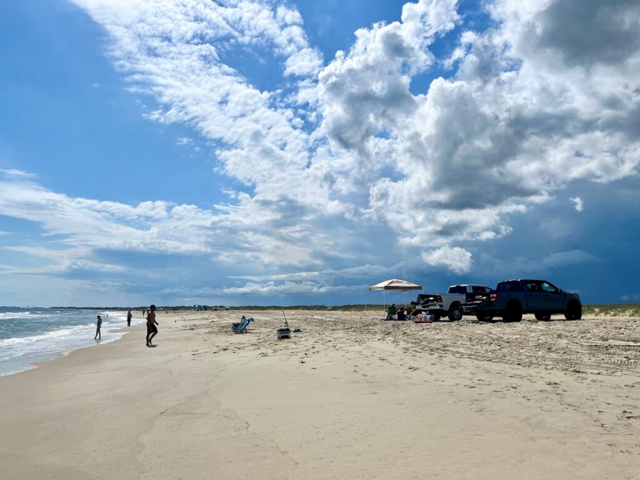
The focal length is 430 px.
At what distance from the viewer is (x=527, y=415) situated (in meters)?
5.45

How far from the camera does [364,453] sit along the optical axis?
454 centimetres

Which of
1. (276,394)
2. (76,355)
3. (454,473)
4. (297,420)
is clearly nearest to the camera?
(454,473)

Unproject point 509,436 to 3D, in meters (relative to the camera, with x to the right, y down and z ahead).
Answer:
(2.09, 2.17, 4.77)

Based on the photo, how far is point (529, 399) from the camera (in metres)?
6.16

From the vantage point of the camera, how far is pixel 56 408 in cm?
798

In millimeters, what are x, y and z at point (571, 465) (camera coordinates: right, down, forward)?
(2318, 2076, 3979)

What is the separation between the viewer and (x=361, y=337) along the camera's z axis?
15609mm

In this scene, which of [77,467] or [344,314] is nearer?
[77,467]

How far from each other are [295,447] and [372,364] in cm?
516

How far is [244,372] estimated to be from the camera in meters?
10.0

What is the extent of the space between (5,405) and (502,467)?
9.22m

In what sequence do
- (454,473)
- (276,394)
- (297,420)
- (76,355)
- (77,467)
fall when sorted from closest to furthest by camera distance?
(454,473)
(77,467)
(297,420)
(276,394)
(76,355)

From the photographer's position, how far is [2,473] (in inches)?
186

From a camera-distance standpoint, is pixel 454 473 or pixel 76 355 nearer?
pixel 454 473

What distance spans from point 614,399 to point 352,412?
3.62 meters

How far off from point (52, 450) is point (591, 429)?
6462 millimetres

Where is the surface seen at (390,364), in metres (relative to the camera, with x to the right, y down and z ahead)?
(1.58, 2.80, 9.69)

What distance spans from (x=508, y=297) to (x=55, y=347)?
23272 mm

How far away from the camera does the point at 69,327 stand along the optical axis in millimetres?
45500

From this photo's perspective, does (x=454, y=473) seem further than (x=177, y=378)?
No

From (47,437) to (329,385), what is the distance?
4416 millimetres

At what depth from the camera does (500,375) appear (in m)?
7.88
